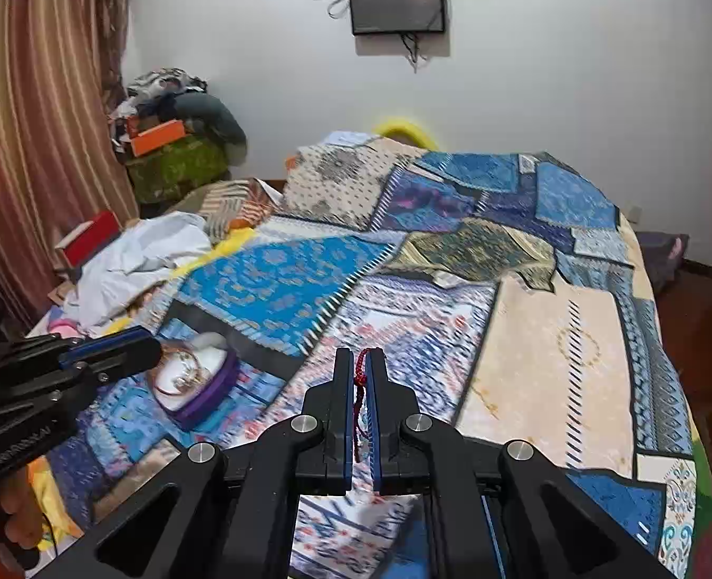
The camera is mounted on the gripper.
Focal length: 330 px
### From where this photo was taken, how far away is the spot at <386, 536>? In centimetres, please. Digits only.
14.8

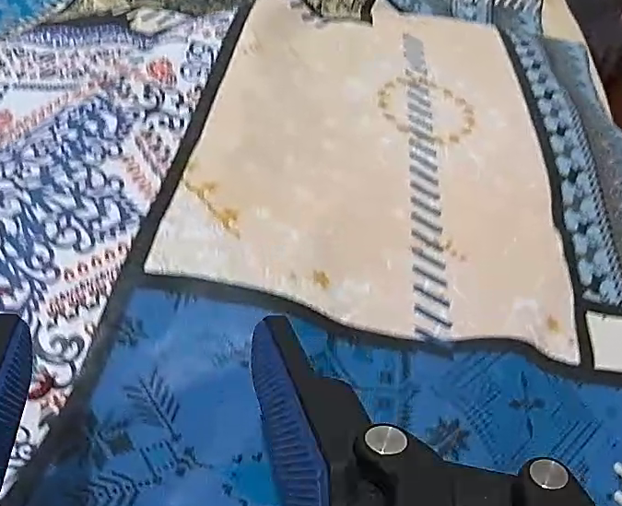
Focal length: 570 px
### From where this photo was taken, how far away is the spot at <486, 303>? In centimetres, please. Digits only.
20.2

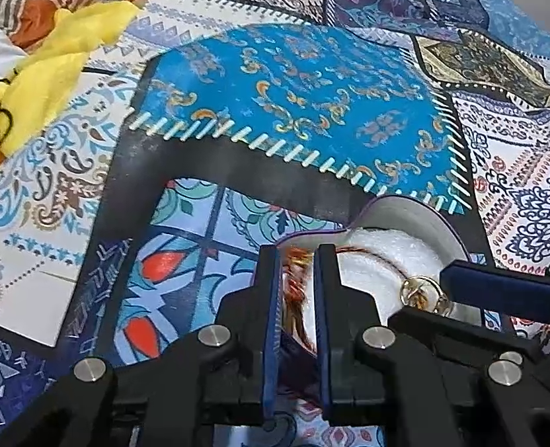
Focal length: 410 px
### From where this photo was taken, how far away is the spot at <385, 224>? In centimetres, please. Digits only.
18.4

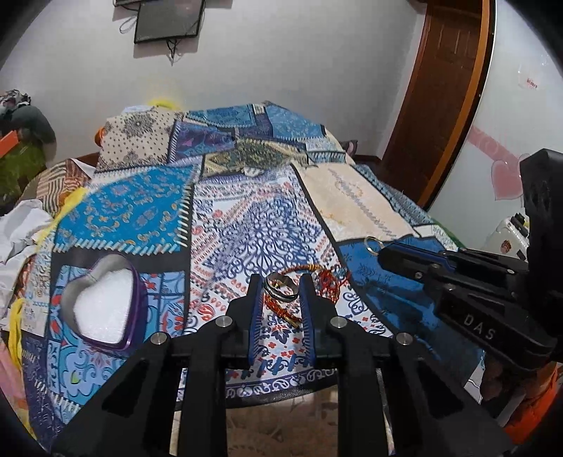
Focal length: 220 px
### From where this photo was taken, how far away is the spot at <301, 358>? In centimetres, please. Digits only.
12.5

